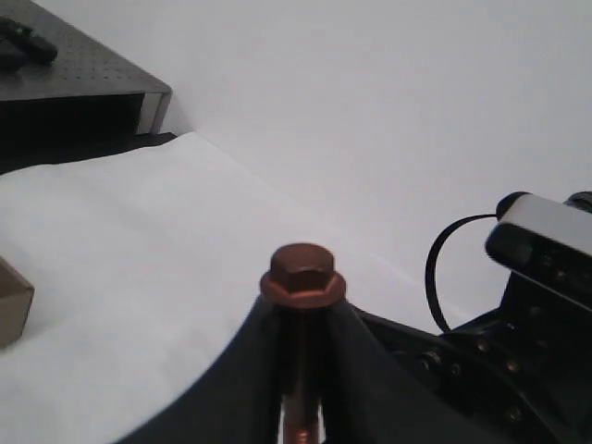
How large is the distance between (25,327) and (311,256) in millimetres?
322

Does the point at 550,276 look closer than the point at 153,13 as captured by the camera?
Yes

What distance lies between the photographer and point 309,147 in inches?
26.77

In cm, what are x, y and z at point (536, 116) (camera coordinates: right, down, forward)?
(28.1, -10.1, 54.2)

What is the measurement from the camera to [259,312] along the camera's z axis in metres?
0.103

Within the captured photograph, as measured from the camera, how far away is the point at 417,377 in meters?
0.169

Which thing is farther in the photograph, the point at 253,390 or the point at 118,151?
the point at 118,151

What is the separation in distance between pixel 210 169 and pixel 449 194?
343mm

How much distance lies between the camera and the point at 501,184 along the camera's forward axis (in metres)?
0.581

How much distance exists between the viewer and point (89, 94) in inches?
23.34

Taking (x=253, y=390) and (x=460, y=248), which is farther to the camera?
(x=460, y=248)

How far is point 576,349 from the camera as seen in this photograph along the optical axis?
0.175 metres

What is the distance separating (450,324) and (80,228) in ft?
1.561

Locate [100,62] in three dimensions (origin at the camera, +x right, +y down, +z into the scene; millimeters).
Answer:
(-300, -214, 703)

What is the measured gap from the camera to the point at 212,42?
0.697 m

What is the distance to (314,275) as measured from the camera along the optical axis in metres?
0.098

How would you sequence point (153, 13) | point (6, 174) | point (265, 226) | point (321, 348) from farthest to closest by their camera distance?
point (153, 13)
point (265, 226)
point (6, 174)
point (321, 348)

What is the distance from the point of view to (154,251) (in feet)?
1.558

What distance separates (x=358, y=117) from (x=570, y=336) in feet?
1.606

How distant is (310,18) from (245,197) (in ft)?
0.865

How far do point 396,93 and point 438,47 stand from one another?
75 millimetres

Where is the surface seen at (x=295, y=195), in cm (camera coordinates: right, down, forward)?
(-0.2, -1.0, 71.4)

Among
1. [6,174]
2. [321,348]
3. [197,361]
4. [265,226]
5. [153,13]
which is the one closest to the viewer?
[321,348]
